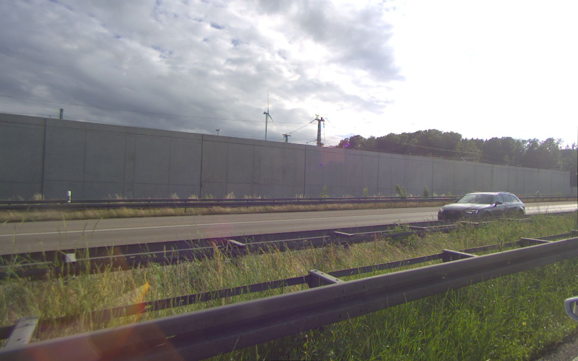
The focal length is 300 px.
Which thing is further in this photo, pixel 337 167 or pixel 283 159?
pixel 337 167

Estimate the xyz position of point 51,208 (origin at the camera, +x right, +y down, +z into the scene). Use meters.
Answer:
(-11.60, 1.18, 14.35)

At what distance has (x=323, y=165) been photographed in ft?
99.2

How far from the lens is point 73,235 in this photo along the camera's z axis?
9172 millimetres

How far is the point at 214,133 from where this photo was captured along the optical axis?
81.1 ft

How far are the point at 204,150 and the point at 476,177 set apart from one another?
40576 mm

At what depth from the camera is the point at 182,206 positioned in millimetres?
19041

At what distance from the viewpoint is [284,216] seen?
15455 millimetres

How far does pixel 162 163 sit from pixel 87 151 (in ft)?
15.6

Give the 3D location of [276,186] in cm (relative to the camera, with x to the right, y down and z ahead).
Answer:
(-138, 39, 2763)

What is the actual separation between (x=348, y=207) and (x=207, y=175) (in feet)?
38.3

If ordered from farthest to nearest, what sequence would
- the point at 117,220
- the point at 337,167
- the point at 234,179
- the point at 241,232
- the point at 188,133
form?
the point at 337,167 → the point at 234,179 → the point at 188,133 → the point at 117,220 → the point at 241,232

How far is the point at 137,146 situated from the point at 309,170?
601 inches

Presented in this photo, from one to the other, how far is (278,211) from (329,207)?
17.8 feet

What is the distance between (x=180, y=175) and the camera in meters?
23.3

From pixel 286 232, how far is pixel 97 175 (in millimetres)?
17320

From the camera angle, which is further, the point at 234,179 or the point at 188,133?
the point at 234,179

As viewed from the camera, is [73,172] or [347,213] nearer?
[347,213]

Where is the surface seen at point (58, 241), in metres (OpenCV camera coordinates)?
(-6.45, 1.57, 8.23)

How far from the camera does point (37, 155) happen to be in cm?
1893

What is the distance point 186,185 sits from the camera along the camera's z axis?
23.6 m

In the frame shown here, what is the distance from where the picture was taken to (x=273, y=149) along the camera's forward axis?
27453mm

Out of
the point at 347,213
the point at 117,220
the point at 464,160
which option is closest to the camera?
the point at 117,220
